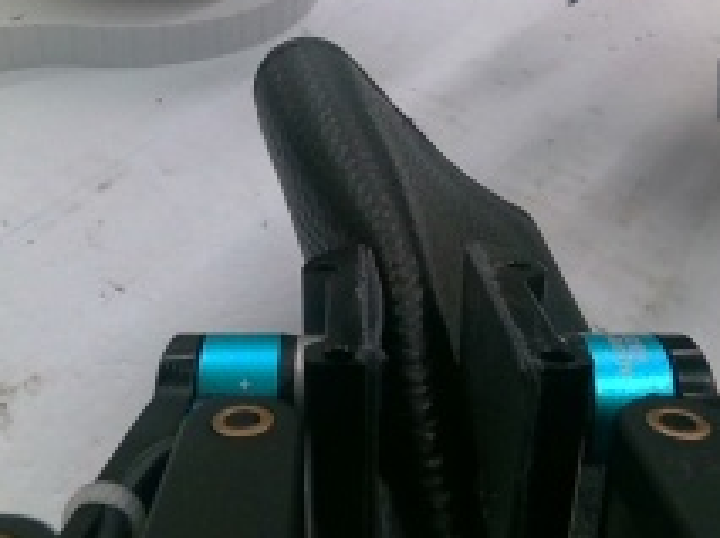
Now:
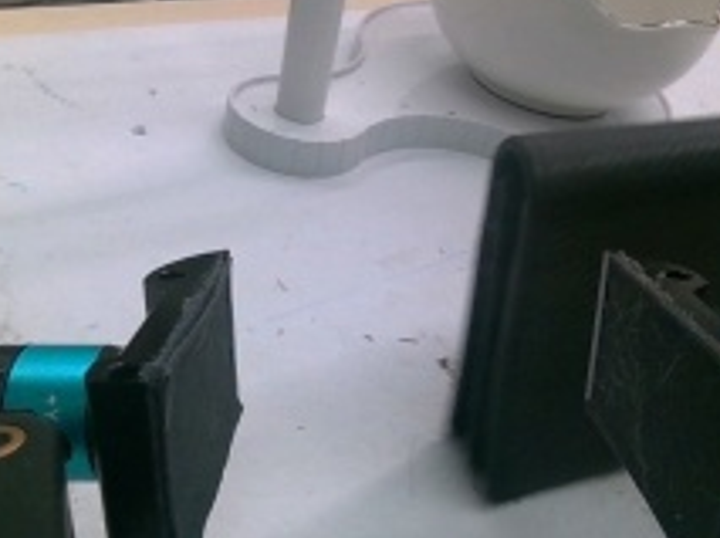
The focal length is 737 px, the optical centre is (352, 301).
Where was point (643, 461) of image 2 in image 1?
on the gripper
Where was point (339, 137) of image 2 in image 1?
out of view
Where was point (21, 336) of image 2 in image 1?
out of view
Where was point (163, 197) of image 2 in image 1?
out of view
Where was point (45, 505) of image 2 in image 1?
on the gripper
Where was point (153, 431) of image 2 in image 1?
on the gripper
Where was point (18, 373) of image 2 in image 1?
on the gripper
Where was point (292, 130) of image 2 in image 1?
out of view
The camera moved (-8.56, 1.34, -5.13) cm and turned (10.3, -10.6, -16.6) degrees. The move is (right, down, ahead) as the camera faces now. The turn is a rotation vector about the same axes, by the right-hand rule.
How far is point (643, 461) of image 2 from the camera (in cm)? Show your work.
In image 1: it moves with the camera, so can't triangulate
Depth by eye ≈ 8.9 cm
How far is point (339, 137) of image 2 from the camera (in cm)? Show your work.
In image 1: out of view, so can't triangulate
Depth by eye ≈ 29.1 cm
